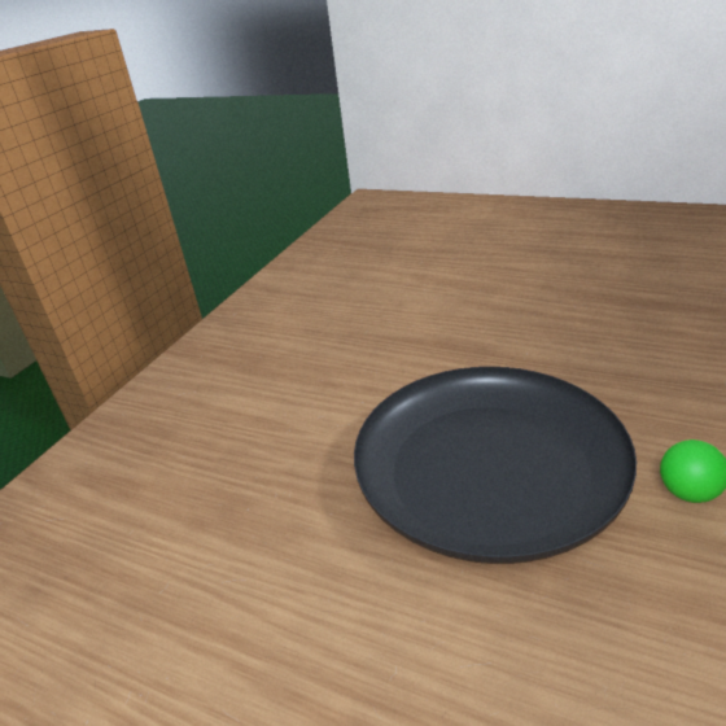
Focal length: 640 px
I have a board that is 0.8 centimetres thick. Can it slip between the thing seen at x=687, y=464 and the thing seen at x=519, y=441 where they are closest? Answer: yes
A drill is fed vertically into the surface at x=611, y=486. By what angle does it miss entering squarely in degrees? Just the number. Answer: 27
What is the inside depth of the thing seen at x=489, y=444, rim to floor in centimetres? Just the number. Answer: 2.4
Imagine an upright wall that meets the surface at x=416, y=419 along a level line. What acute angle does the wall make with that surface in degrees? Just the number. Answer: 70
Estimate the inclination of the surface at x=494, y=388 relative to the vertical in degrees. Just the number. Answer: 58
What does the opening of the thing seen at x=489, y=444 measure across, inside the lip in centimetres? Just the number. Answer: 20.2
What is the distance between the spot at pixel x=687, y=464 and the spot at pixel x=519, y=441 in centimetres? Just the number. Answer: 12.6
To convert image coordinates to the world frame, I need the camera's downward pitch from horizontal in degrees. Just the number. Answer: 34
